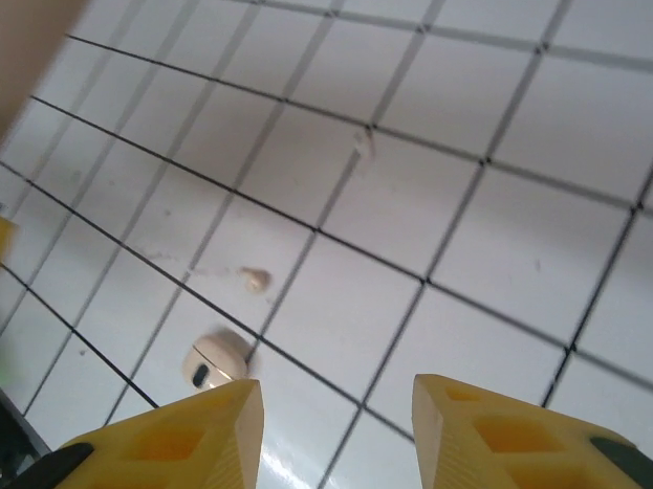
Straight-line distance, the tiled desk at column 495, row 200 to the spot at column 507, row 141: 1.8 in.
In the depth comparison of the tiled desk at column 495, row 200 and the spot at column 290, row 170, the closer one is the tiled desk at column 495, row 200.
Of the spot at column 507, row 141 and the spot at column 66, row 337, the camera is closer to the spot at column 507, row 141.
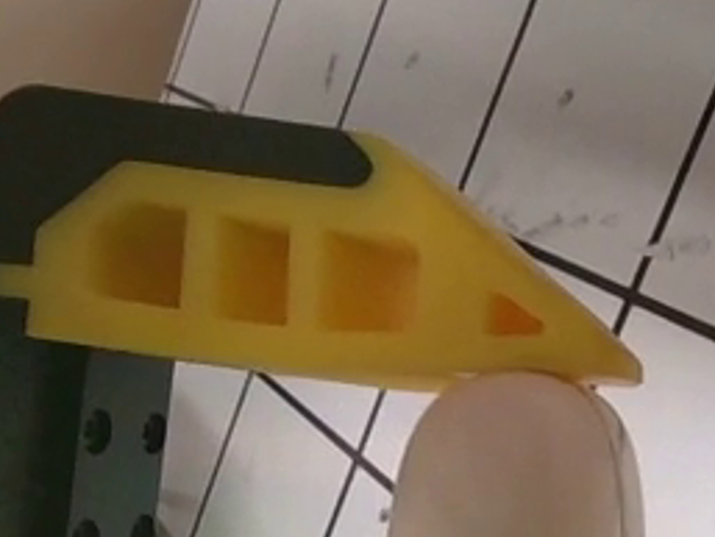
Straight-line distance, the spot at column 143, row 210 to the spot at column 207, row 204: 0.3 in.
In the depth comparison of the spot at column 390, row 221 and the spot at column 616, row 29, the closer one is the spot at column 390, row 221.
Of the spot at column 207, row 204 and the spot at column 237, row 390, the camera is closer to the spot at column 207, row 204.
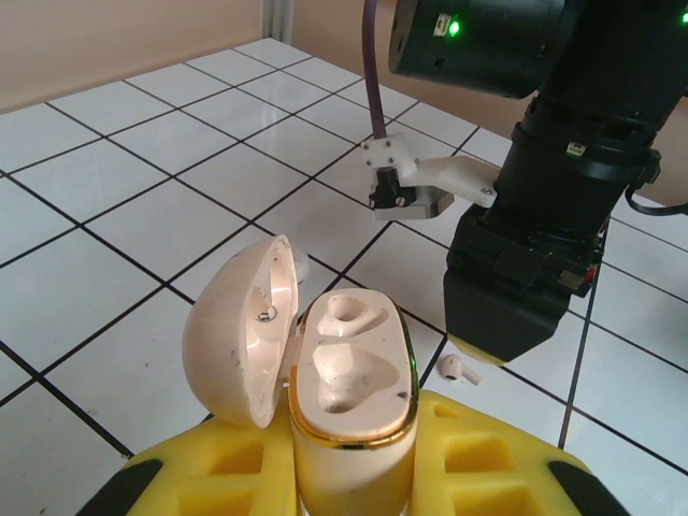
Straight-line distance, the charging case at column 353, row 398 to the spot at column 108, row 456: 8.8 in.
In the depth comparison of the charging case at column 353, row 398 and the spot at column 139, row 27, the closer one is the charging case at column 353, row 398.
Of the spot at column 146, row 180 and the spot at column 317, row 382, the camera is closer to the spot at column 317, row 382.
